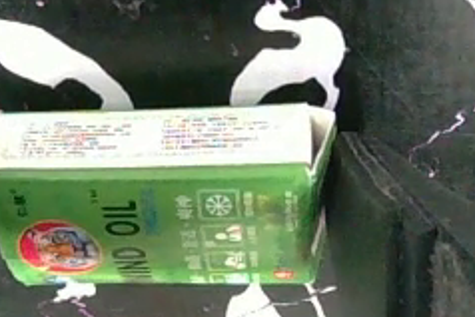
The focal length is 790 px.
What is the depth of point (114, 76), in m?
0.14
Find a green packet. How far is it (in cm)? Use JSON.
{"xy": [168, 196], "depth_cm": 12.7}
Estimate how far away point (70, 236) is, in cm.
13.5
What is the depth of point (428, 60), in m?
0.14
